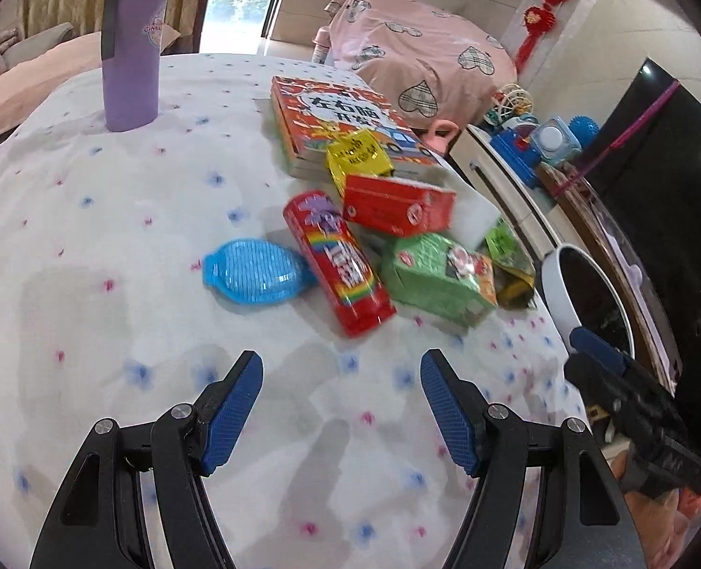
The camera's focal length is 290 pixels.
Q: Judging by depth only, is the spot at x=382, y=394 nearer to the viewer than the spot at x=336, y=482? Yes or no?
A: no
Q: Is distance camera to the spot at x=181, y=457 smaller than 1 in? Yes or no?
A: no
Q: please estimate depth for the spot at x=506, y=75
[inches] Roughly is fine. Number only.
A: 41
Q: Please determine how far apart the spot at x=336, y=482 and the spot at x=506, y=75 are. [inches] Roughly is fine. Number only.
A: 67
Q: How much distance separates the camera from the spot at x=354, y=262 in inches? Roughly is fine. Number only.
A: 6
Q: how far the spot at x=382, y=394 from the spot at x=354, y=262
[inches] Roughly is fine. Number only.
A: 3
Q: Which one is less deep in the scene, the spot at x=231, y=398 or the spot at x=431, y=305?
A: spot at x=231, y=398
